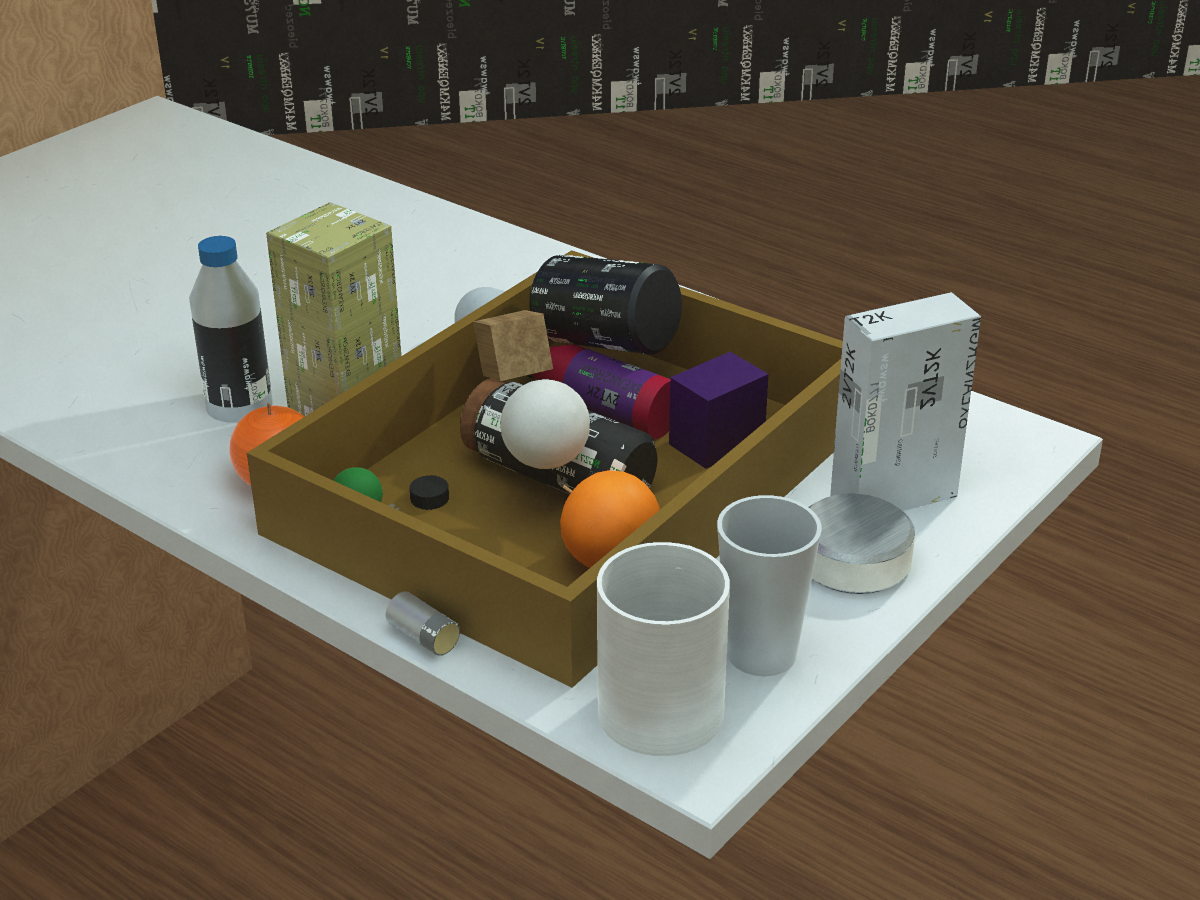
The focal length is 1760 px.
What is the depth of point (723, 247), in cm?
367.0
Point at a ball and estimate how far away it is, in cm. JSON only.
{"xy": [545, 424], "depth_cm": 127.9}
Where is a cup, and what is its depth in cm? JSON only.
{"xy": [767, 579], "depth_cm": 114.7}
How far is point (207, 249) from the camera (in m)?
1.406
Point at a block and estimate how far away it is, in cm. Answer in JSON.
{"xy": [716, 407], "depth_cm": 138.3}
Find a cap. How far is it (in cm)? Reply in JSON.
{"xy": [429, 492], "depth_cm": 136.3}
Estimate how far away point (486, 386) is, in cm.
139.4
